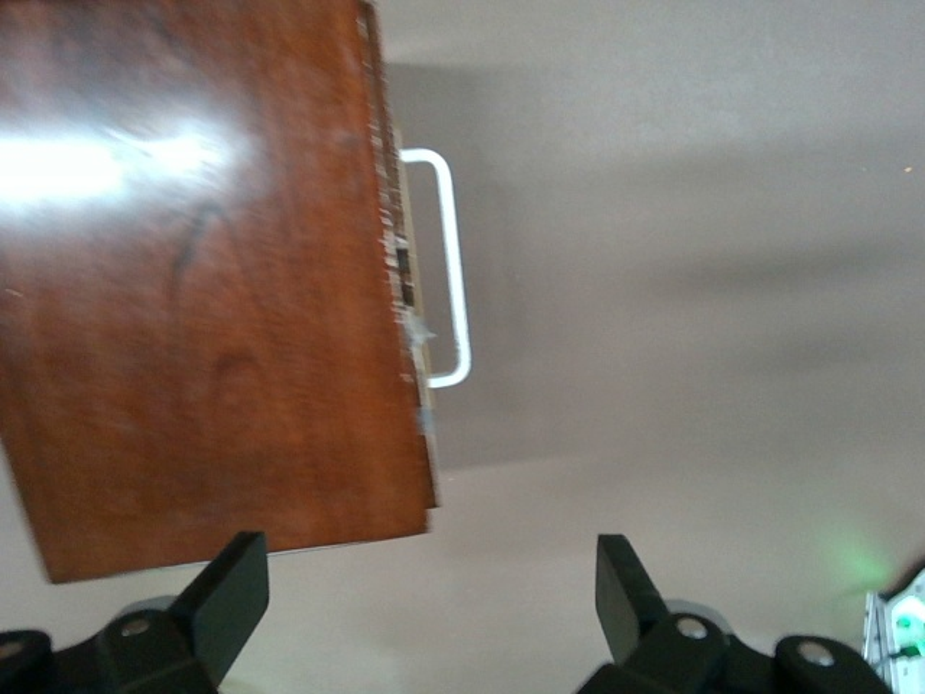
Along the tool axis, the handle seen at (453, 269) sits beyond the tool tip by 0.40 meters.
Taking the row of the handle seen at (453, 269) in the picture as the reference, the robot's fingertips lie below it.
